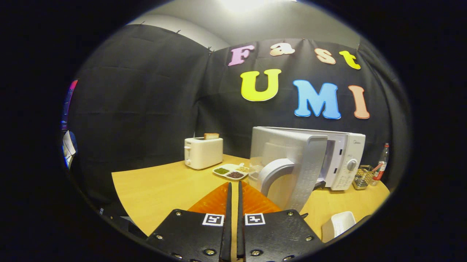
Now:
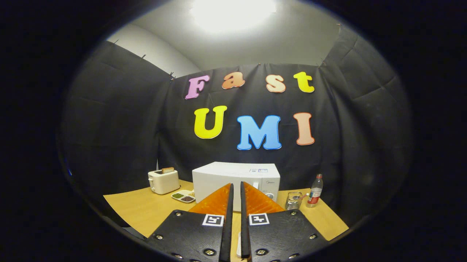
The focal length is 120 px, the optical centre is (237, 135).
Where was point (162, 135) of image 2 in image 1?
[202, 104]
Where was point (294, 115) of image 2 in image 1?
[349, 87]
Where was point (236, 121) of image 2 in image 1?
[292, 85]
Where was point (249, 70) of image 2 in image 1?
[296, 42]
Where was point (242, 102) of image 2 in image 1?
[295, 68]
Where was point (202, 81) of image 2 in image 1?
[246, 50]
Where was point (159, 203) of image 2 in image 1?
[195, 182]
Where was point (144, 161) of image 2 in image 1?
[179, 131]
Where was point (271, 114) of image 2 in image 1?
[328, 82]
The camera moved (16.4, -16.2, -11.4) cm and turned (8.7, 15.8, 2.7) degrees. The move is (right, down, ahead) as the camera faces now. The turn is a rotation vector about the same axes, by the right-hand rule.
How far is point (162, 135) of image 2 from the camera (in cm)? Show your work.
In image 1: (202, 104)
Lens distortion: too large to triangulate
Estimated depth ≈ 106.1 cm
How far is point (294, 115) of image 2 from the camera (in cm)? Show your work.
In image 1: (349, 87)
Lens distortion: too large to triangulate
Estimated depth ≈ 86.3 cm
